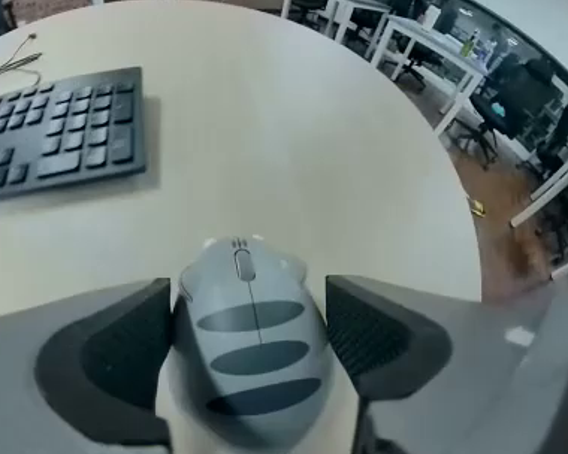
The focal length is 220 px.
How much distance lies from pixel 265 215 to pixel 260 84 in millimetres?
185

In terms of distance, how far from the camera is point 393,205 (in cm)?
20.9

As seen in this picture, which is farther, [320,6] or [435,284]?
[320,6]

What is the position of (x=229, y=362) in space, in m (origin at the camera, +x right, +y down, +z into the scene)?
(-0.018, 0.051, 0.080)

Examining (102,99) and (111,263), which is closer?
(111,263)

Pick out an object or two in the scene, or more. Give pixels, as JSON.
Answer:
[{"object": "grey mouse", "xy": [247, 344]}]

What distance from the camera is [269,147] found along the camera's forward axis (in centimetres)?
19.7

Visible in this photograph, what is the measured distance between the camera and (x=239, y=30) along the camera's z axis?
31.9cm

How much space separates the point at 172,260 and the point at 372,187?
0.183 m

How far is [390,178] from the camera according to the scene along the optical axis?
8.83 inches

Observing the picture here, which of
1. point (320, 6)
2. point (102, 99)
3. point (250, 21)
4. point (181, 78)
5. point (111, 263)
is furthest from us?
point (320, 6)

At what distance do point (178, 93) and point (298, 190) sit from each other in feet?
0.554

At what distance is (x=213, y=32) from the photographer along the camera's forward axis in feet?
0.954

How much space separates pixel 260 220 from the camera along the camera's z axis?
0.163 m

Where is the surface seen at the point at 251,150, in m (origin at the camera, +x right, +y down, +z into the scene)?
(-0.028, -0.068, 0.189)

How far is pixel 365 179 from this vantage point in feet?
0.698

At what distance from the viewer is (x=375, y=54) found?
1.341 meters

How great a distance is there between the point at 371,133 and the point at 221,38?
0.298 meters
